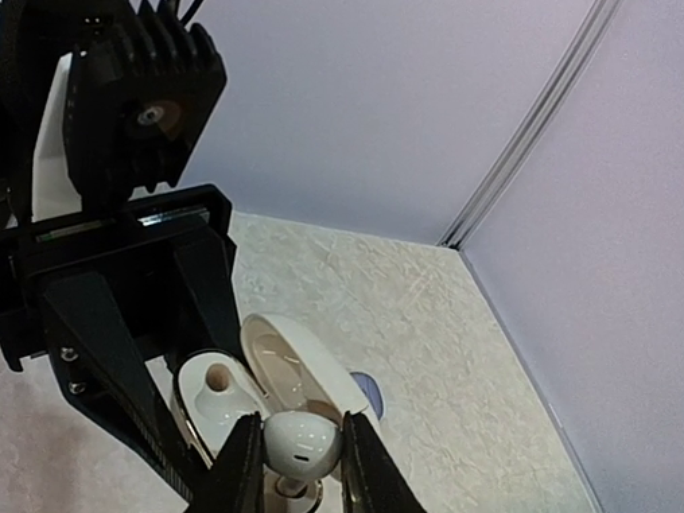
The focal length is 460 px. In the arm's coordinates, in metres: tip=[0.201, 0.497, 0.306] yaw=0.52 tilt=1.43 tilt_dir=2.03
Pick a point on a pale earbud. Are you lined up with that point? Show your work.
Pale earbud: pixel (300, 440)
Spot straight below the gripper: (300, 434)
Gap right in the picture ≈ -0.004 m
Gap up in the picture ≈ -0.007 m
Picture right, in the arm's axes = (cos(yaw), sin(yaw)) = (cos(0.52), sin(0.52)) = (0.868, 0.497)
Picture up, in the arm's axes = (-sin(yaw), cos(yaw)) = (-0.497, 0.868)
Move = gap right × picture right + gap up × picture up = -0.004 × (0.868, 0.497) + (-0.007) × (-0.497, 0.868) = (0.000, -0.008) m
New position = tip + move = (0.201, 0.497) + (0.000, -0.008) = (0.201, 0.489) m
Length of the move = √(0.000² + (-0.008)²) = 0.008 m
Lined up (within 0.02 m)? 0.008 < 0.02, so yes
